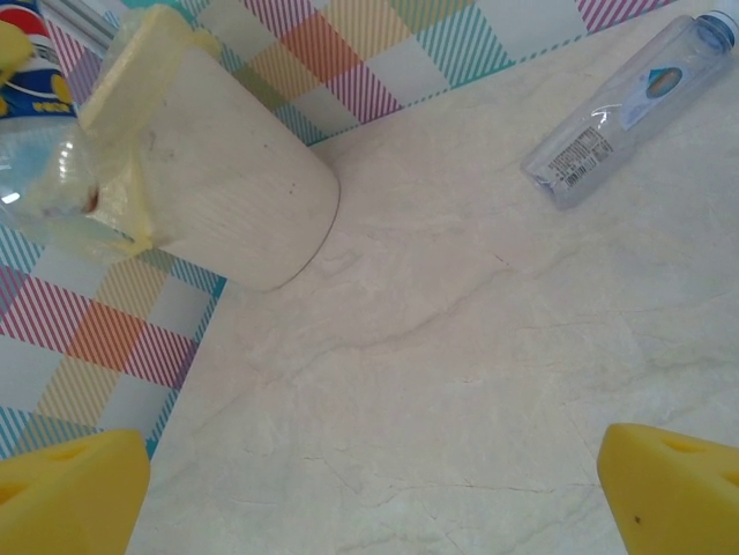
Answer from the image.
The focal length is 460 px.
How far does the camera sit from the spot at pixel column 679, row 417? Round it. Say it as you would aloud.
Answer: Twenty-seven centimetres.
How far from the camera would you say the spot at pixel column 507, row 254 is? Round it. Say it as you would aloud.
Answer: Forty-one centimetres.
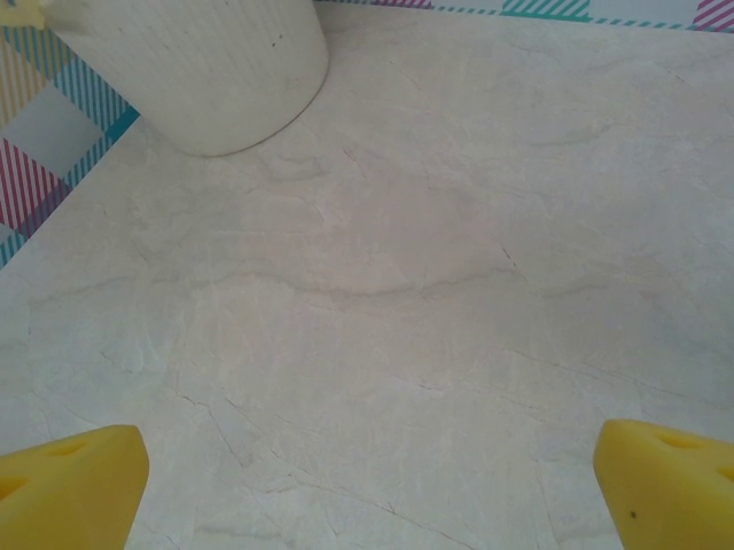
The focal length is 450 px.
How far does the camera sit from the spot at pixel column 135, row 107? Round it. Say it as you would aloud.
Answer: Forty-four centimetres.
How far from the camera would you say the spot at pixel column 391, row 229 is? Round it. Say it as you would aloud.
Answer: Thirty-eight centimetres.
